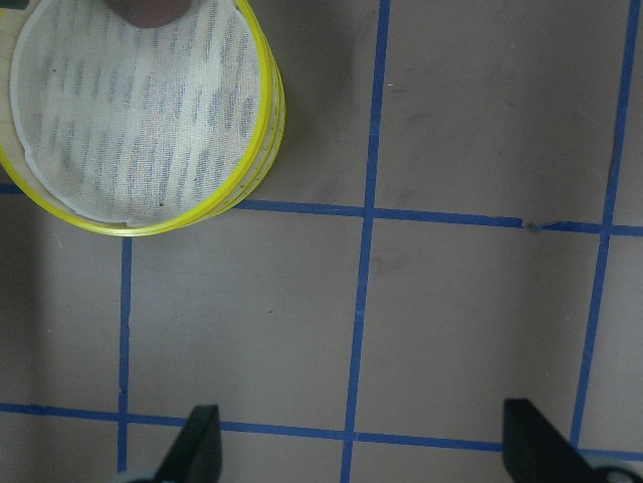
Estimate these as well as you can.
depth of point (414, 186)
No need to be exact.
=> 46 centimetres.
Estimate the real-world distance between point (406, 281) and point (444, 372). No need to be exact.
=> 11 centimetres.
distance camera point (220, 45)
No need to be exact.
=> 37 centimetres.
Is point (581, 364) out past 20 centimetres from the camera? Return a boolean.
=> True
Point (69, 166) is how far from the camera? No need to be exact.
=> 38 centimetres.
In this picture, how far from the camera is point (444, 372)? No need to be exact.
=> 48 centimetres.
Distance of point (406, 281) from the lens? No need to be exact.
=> 47 centimetres.
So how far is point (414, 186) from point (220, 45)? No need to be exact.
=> 22 centimetres.
